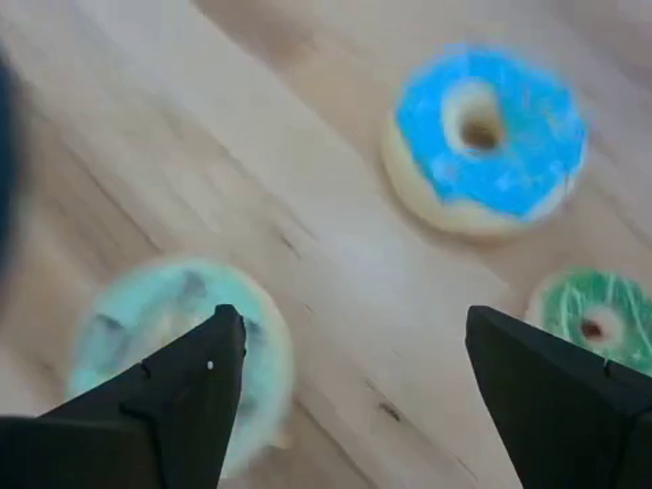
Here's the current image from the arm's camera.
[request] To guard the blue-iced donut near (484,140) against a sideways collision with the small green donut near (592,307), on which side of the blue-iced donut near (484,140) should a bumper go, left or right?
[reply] right
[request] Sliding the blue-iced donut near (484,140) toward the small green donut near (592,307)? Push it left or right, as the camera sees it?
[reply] right
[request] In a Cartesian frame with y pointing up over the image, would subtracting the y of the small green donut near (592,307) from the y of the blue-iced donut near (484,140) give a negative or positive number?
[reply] positive
